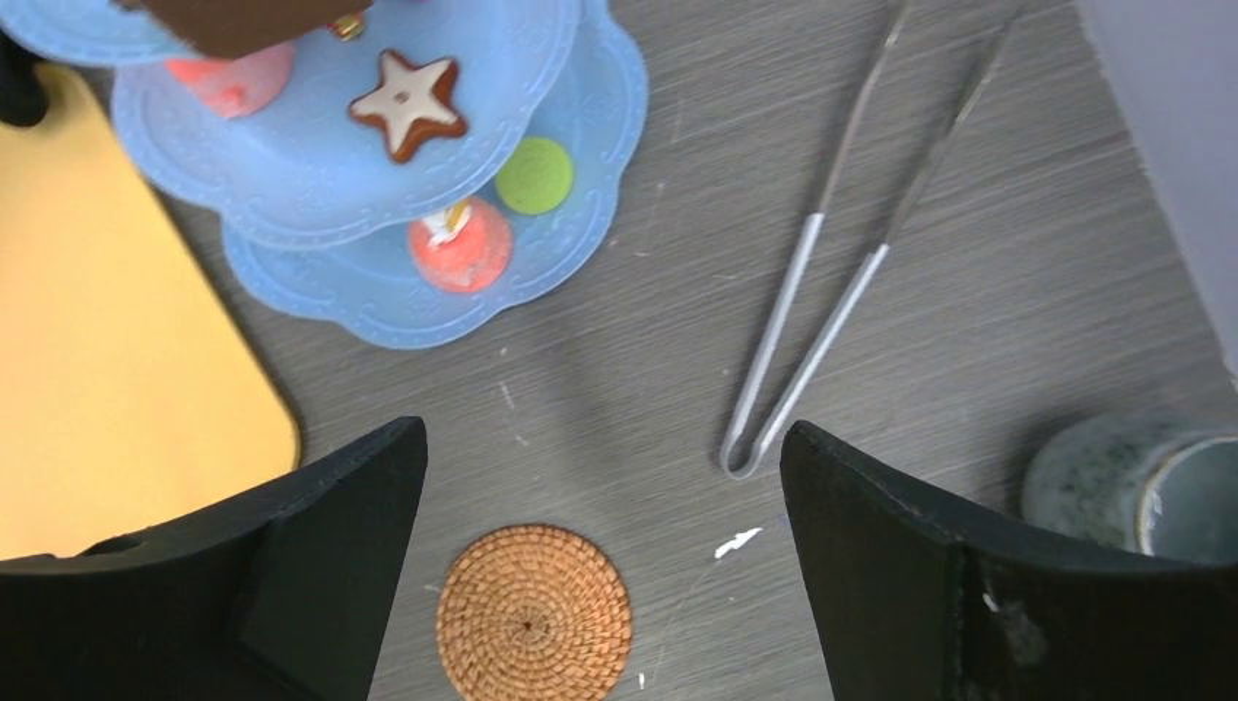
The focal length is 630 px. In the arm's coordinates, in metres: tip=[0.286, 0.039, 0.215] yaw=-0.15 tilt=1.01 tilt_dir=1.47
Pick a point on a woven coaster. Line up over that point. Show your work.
Woven coaster: pixel (535, 609)
Spot straight below the gripper: (633, 438)
Gap right in the picture ≈ -0.054 m
Gap up in the picture ≈ -0.091 m
Picture right, in the arm's axes = (cos(yaw), sin(yaw)) = (cos(-0.15), sin(-0.15)) = (0.989, -0.149)
Picture up, in the arm's axes = (-sin(yaw), cos(yaw)) = (0.149, 0.989)
Move = gap right × picture right + gap up × picture up = -0.054 × (0.989, -0.149) + (-0.091) × (0.149, 0.989) = (-0.067, -0.082) m
New position = tip + move = (0.286, 0.039) + (-0.067, -0.082) = (0.219, -0.043) m
Length of the move = √((-0.067)² + (-0.082)²) = 0.106 m
Lined up before the move (within 0.02 m)? 0.106 ≥ 0.02, so no
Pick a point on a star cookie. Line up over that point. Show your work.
Star cookie: pixel (406, 108)
Spot straight below the gripper: (633, 438)
Gap right in the picture ≈ -0.086 m
Gap up in the picture ≈ 0.133 m
Picture right, in the arm's axes = (cos(yaw), sin(yaw)) = (cos(-0.15), sin(-0.15)) = (0.989, -0.149)
Picture up, in the arm's axes = (-sin(yaw), cos(yaw)) = (0.149, 0.989)
Move = gap right × picture right + gap up × picture up = -0.086 × (0.989, -0.149) + 0.133 × (0.149, 0.989) = (-0.065, 0.144) m
New position = tip + move = (0.286, 0.039) + (-0.065, 0.144) = (0.221, 0.183) m
Length of the move = √((-0.065)² + 0.144²) = 0.158 m
Lined up before the move (within 0.02 m)? 0.158 ≥ 0.02, so no
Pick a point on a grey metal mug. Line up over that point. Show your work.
Grey metal mug: pixel (1132, 475)
Spot straight below the gripper: (633, 438)
Gap right in the picture ≈ 0.208 m
Gap up in the picture ≈ -0.016 m
Picture right, in the arm's axes = (cos(yaw), sin(yaw)) = (cos(-0.15), sin(-0.15)) = (0.989, -0.149)
Picture up, in the arm's axes = (-sin(yaw), cos(yaw)) = (0.149, 0.989)
Move = gap right × picture right + gap up × picture up = 0.208 × (0.989, -0.149) + (-0.016) × (0.149, 0.989) = (0.203, -0.047) m
New position = tip + move = (0.286, 0.039) + (0.203, -0.047) = (0.489, -0.008) m
Length of the move = √(0.203² + (-0.047)²) = 0.208 m
Lined up before the move (within 0.02 m)? 0.208 ≥ 0.02, so no
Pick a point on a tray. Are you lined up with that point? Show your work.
Tray: pixel (294, 171)
Spot straight below the gripper: (633, 438)
Gap right in the picture ≈ -0.136 m
Gap up in the picture ≈ 0.111 m
Picture right, in the arm's axes = (cos(yaw), sin(yaw)) = (cos(-0.15), sin(-0.15)) = (0.989, -0.149)
Picture up, in the arm's axes = (-sin(yaw), cos(yaw)) = (0.149, 0.989)
Move = gap right × picture right + gap up × picture up = -0.136 × (0.989, -0.149) + 0.111 × (0.149, 0.989) = (-0.118, 0.130) m
New position = tip + move = (0.286, 0.039) + (-0.118, 0.130) = (0.168, 0.169) m
Length of the move = √((-0.118)² + 0.130²) = 0.176 m
Lined up (within 0.02 m)? 0.176 ≥ 0.02, so no
